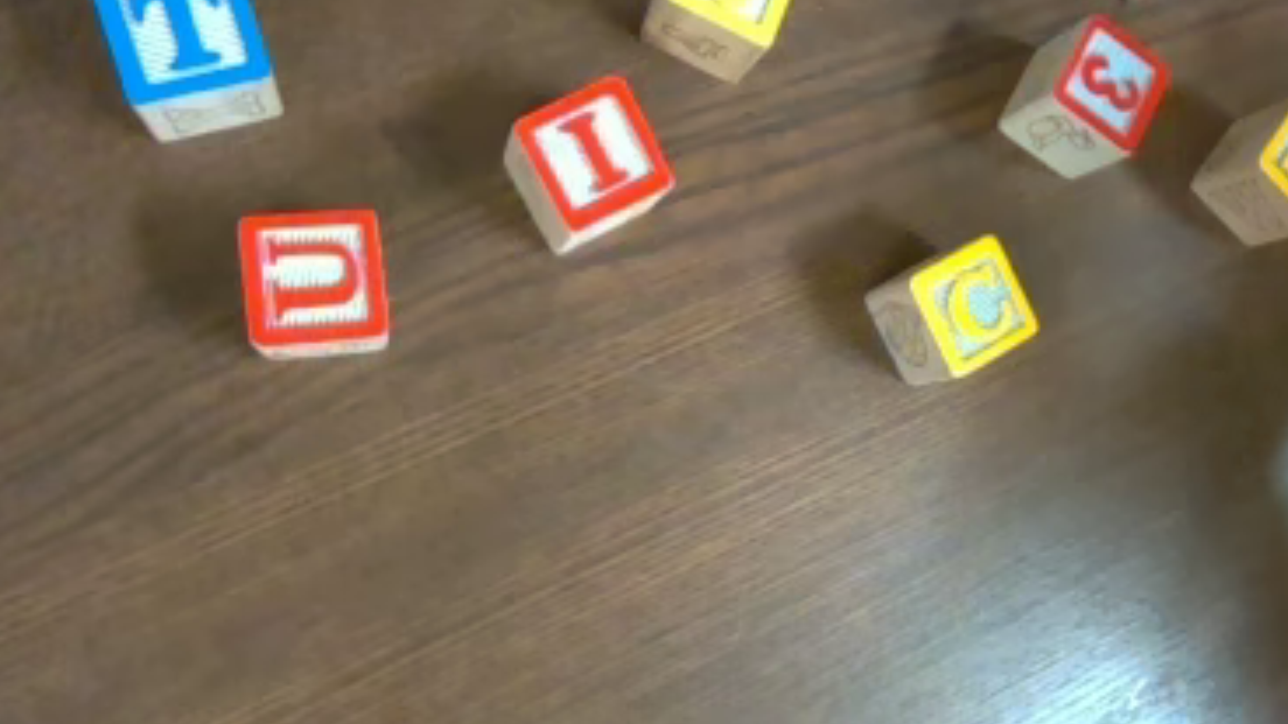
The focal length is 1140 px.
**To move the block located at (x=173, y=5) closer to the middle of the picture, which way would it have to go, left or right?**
Right

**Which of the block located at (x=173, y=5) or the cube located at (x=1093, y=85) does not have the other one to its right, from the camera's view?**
The cube

